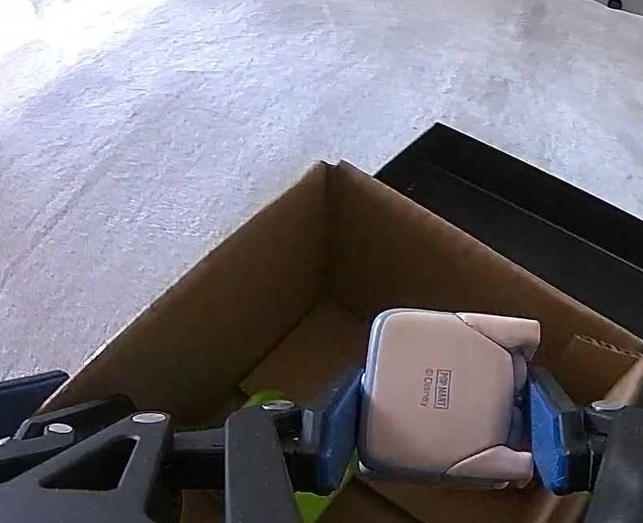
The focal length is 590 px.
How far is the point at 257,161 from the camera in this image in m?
0.394

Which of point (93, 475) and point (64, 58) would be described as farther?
point (64, 58)

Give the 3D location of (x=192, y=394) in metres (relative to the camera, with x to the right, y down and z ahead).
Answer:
(-0.057, 0.057, 0.250)

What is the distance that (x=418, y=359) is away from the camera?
12.6 cm

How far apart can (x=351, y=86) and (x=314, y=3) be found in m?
0.157

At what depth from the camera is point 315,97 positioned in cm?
45.1

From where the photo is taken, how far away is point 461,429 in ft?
0.391

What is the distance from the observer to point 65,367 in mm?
295

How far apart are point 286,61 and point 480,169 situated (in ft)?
0.703

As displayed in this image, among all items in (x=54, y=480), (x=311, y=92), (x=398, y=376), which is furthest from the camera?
(x=311, y=92)

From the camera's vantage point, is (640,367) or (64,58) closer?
(640,367)

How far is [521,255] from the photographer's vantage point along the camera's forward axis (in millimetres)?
335

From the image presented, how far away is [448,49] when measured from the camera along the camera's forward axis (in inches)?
19.91

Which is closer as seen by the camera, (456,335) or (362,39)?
(456,335)

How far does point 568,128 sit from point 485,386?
14.59 inches

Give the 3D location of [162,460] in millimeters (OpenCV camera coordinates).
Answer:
(-25, 30, 84)

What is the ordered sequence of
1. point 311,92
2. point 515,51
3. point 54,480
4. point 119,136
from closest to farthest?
point 54,480, point 119,136, point 311,92, point 515,51

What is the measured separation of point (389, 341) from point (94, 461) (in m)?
0.069

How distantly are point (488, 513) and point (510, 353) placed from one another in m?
0.145

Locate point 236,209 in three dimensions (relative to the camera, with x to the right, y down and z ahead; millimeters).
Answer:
(-53, -32, 366)

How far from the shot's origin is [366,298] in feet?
0.925

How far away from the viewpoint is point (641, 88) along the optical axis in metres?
0.468
